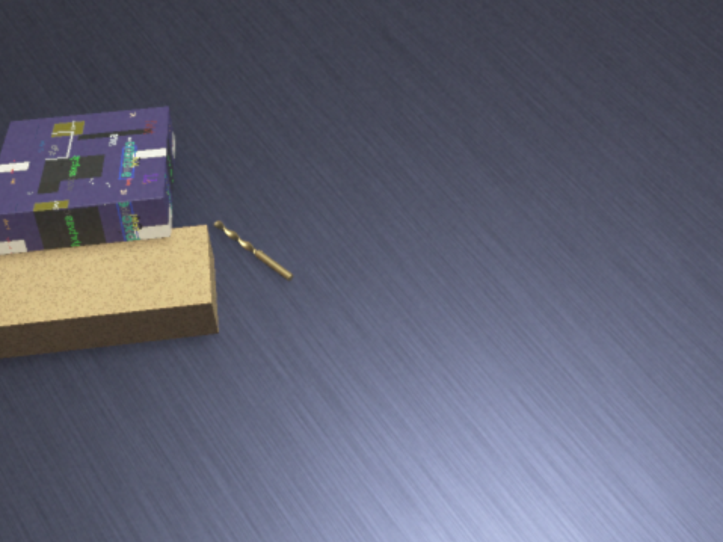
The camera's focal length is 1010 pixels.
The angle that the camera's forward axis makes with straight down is 32 degrees.
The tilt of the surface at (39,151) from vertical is 69 degrees.
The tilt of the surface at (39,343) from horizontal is 90 degrees.
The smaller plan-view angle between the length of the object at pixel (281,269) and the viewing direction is 50 degrees.
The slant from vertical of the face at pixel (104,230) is 21 degrees.
